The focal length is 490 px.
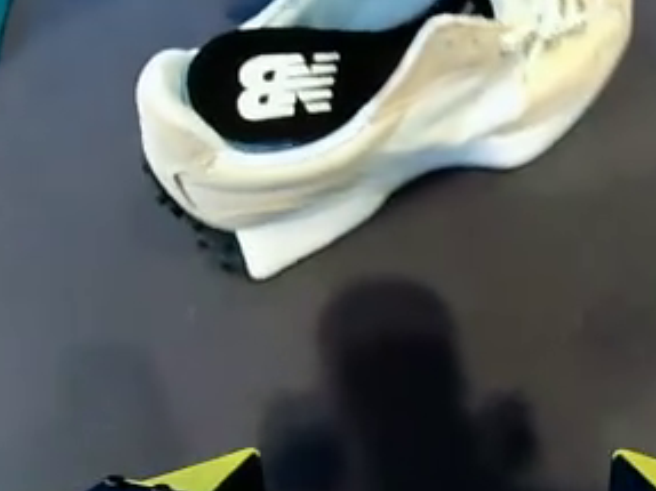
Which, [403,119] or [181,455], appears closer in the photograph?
[403,119]

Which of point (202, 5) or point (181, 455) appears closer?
point (181, 455)

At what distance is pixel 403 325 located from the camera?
9.50 inches

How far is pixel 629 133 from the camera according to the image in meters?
0.254

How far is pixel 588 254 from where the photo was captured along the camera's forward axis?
23.7cm

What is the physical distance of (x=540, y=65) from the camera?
0.208 metres

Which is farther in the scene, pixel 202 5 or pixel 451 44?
pixel 202 5

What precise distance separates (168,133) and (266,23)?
0.246 feet

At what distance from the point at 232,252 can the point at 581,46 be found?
210mm

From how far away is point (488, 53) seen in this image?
17.6 cm

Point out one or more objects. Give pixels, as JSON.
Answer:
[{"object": "shoe", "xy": [398, 60]}]

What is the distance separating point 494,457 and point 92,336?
23.7 cm

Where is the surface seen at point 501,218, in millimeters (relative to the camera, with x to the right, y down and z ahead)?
(93, -16, 250)

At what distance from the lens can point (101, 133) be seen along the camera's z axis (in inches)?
12.02

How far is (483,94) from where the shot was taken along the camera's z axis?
0.669 ft

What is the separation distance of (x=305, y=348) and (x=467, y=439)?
95mm

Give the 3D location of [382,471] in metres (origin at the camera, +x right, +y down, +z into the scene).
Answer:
(0.024, 0.113, 0.222)

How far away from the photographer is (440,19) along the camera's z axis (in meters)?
0.155
